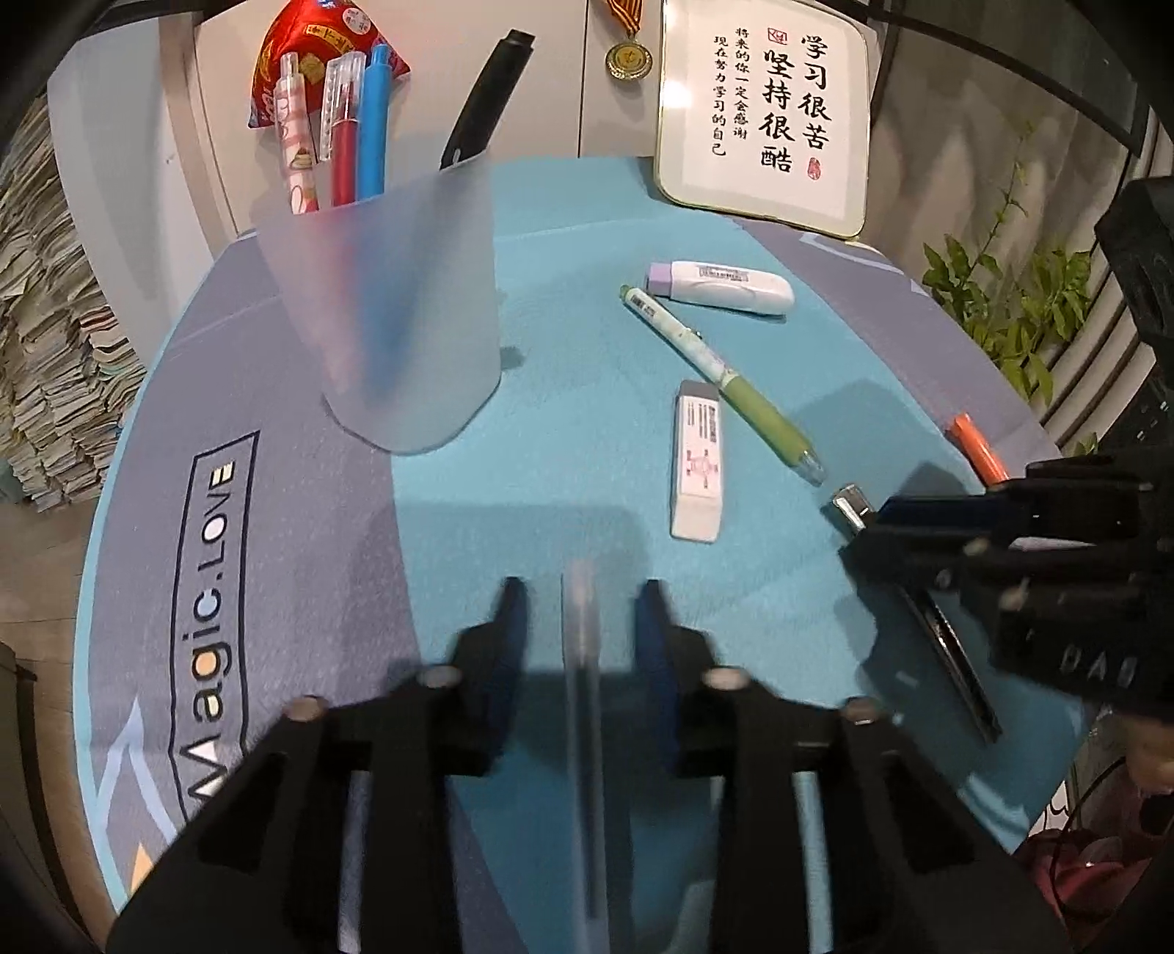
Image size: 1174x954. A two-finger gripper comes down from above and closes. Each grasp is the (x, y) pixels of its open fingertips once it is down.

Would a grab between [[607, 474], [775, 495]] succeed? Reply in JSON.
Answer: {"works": true}

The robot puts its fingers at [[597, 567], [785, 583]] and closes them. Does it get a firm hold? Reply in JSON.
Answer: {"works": false, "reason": "misses"}

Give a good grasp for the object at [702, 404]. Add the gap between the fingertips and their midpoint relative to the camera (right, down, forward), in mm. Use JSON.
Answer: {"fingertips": [[643, 440], [745, 459]], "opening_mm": 39, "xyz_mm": [38, -11, 159]}

